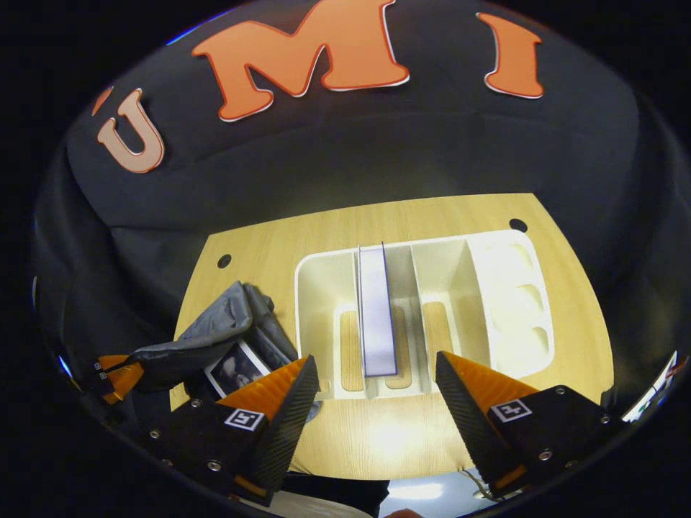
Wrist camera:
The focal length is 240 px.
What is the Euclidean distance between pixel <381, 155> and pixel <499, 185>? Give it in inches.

~14.1 in

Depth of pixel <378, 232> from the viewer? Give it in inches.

~22.7 in

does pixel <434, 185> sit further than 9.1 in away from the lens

Yes

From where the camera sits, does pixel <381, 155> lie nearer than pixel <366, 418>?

No

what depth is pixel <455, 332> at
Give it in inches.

~14.7 in

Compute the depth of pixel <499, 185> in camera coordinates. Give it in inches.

~20.3 in

